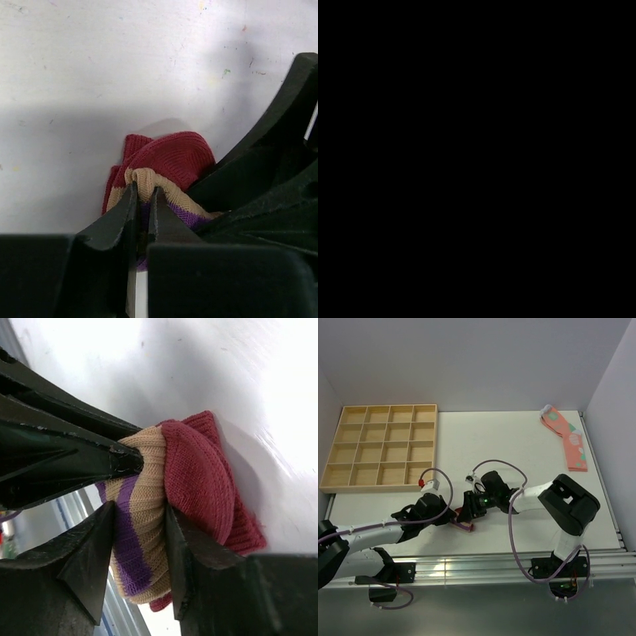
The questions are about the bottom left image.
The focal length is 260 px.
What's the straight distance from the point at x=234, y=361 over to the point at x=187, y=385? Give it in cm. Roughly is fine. 3cm
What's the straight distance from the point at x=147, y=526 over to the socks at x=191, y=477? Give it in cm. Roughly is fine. 3cm
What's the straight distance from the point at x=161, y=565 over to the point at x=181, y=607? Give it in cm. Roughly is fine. 5cm
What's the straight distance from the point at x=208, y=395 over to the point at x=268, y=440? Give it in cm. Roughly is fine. 4cm
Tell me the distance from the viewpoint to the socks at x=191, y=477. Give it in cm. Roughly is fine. 12cm
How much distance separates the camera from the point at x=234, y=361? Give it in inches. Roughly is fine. 5in
